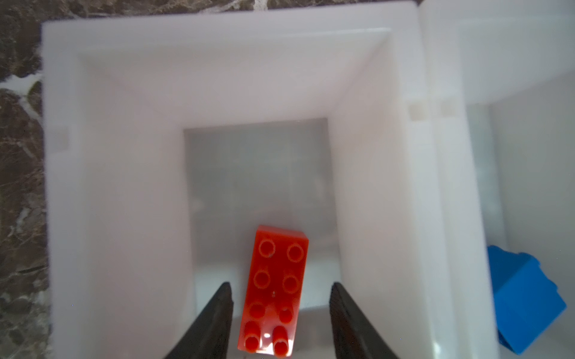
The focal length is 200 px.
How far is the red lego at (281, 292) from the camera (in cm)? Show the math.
Real span: about 3.1 cm
Opposite edges: (247, 287), (300, 296)
Apparent span = sqrt((300 - 247)^2 + (296 - 287)^2) = 54 px
Distance = focal length * real span / apparent span = 200 * 3.1 / 54 = 11.5 cm
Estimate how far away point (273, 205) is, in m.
0.137
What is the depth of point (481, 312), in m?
0.062
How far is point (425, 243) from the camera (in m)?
0.063
